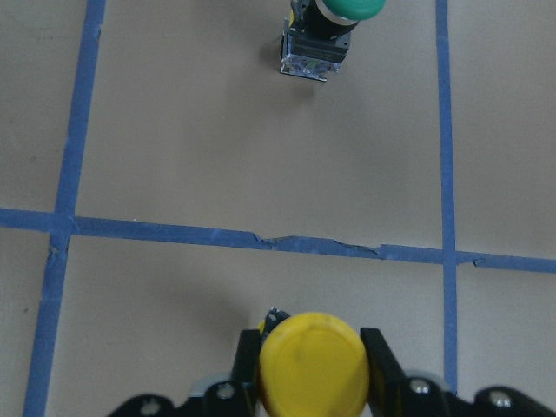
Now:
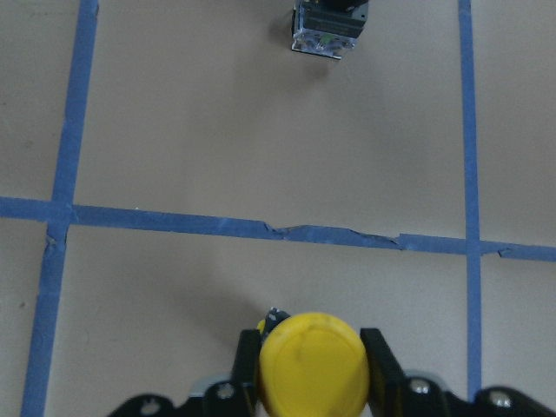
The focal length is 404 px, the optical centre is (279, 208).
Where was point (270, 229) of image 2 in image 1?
[259, 240]
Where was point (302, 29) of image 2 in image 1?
[290, 55]
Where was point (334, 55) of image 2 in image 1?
[320, 77]
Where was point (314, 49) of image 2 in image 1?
[301, 72]
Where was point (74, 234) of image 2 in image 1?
[75, 243]
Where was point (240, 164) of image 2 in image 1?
[231, 179]
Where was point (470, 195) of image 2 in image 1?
[446, 208]
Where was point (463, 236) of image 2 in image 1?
[440, 247]
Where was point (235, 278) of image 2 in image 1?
[226, 285]
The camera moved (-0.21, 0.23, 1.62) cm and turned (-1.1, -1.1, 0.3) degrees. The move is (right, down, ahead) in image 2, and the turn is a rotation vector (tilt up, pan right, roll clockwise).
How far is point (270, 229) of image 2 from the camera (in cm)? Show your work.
Same point in image 1: (259, 240)
Lens distortion: small
Without the rotation = (259, 240) rotated by (1.1, 1.1, -0.3) degrees = (267, 232)
Shift in x = 267 - 270 = -3 px, too small to triangulate
Depth by eye ≈ 22.4 cm
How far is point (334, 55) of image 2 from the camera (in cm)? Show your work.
Same point in image 1: (320, 77)
Lens distortion: small
Without the rotation = (320, 77) rotated by (1.1, 1.1, -0.3) degrees = (327, 68)
Shift in y = 68 - 55 = 13 px
Pixels from centre = 68 - 208 = -140 px
Depth = (focal length * move down - pixels from centre * move ahead) / shift = (404 * 0.23 - (-140) * 1.62) / 13 = (92.92 - (-226.8)) / 13 = 319.72 / 13 = 24.6 cm
